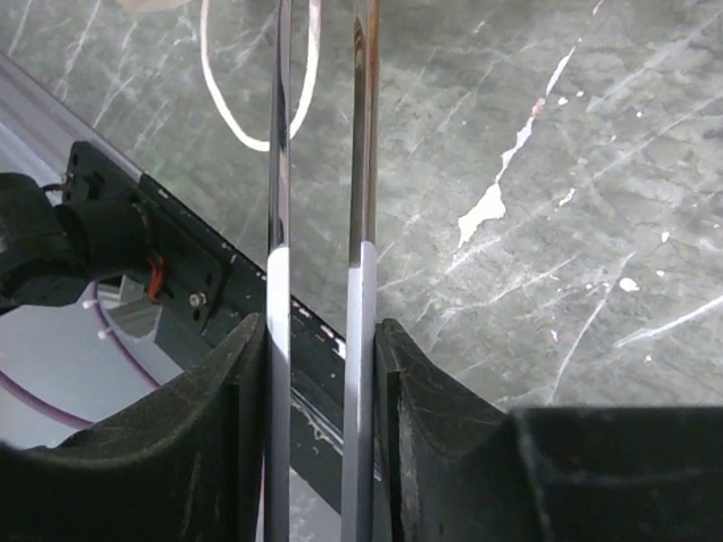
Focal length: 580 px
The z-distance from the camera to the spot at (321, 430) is 407 millimetres.
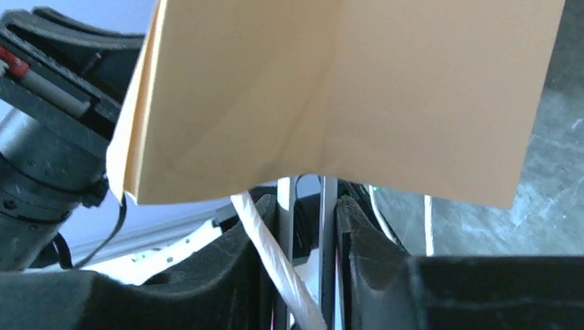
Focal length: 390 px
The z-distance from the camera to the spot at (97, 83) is 206 millimetres.
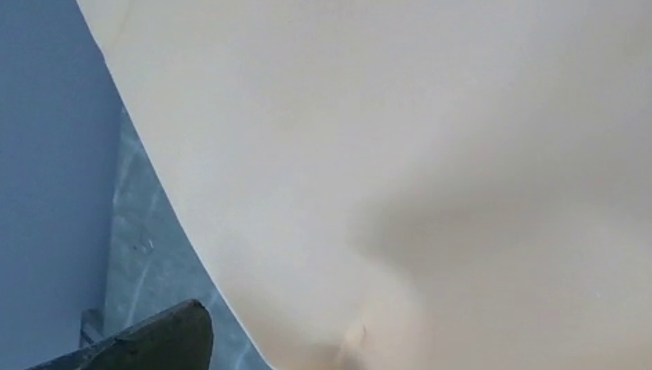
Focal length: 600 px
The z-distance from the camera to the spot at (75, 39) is 477 millimetres.
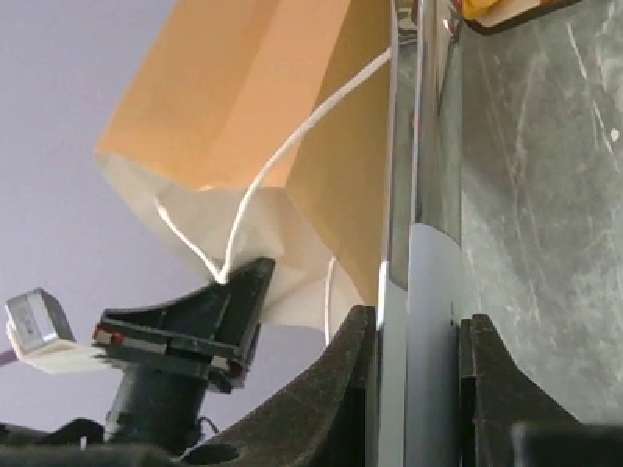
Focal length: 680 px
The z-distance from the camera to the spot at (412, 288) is 116 millimetres.
